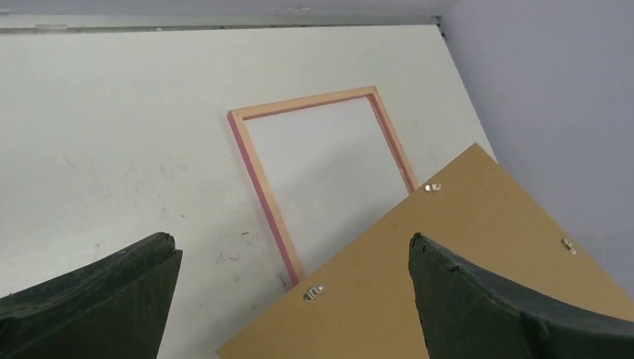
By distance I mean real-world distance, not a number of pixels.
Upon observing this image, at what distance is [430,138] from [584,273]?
488mm

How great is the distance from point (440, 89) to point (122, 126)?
0.729 m

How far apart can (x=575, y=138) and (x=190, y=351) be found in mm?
921

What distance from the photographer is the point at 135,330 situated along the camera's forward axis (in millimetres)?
109

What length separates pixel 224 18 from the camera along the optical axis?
70.7 centimetres

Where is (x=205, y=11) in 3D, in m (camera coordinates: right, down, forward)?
(-0.194, -0.290, 0.683)

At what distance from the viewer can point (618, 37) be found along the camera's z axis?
819mm

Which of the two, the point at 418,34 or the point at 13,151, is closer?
the point at 13,151

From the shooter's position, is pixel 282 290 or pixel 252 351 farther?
pixel 282 290

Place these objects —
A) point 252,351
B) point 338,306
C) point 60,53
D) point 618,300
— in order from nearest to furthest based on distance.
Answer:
point 252,351 → point 338,306 → point 618,300 → point 60,53

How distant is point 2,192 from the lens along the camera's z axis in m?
0.458

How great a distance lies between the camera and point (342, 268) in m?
0.384

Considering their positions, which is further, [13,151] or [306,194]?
[306,194]

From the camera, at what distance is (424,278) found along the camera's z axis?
0.426 feet

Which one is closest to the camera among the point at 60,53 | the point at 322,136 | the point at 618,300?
the point at 618,300

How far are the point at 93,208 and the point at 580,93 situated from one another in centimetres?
98.7

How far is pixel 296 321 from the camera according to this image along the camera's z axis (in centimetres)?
35.3

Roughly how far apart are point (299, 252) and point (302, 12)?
480 millimetres

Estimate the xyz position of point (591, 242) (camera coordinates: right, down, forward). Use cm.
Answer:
(64.7, 14.9, 93.4)

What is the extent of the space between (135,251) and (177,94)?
1.808 ft

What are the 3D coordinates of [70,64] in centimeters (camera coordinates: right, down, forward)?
(-34.8, -16.1, 54.6)

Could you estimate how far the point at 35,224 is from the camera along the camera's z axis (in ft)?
1.524

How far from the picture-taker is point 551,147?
37.81 inches
